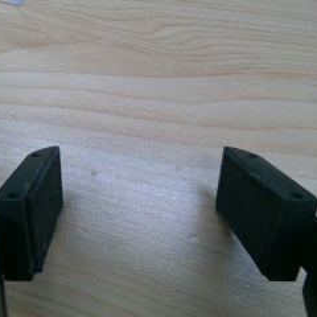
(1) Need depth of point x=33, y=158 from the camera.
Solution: 8.2 centimeters.
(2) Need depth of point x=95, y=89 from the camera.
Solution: 13.3 centimeters.
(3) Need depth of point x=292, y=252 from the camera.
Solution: 7.2 centimeters.
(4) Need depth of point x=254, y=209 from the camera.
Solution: 7.8 centimeters.
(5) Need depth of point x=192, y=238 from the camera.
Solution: 10.4 centimeters.
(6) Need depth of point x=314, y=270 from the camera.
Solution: 6.7 centimeters.
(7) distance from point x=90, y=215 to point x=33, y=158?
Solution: 3.2 centimeters.
